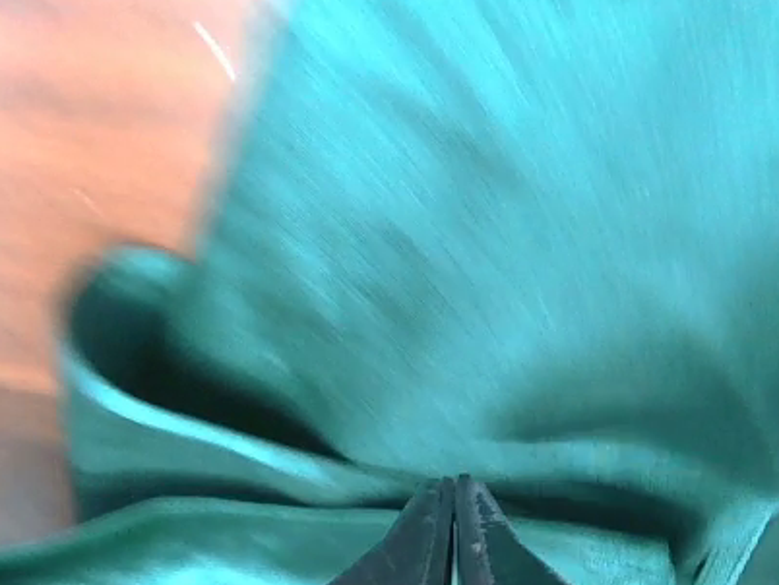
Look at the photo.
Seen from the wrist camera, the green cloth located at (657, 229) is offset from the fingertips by 1.4 inches right.
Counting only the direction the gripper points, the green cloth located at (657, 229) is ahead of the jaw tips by 1.0 inches.
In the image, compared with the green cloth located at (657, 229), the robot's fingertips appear lower.
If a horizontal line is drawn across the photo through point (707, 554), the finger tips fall above it.
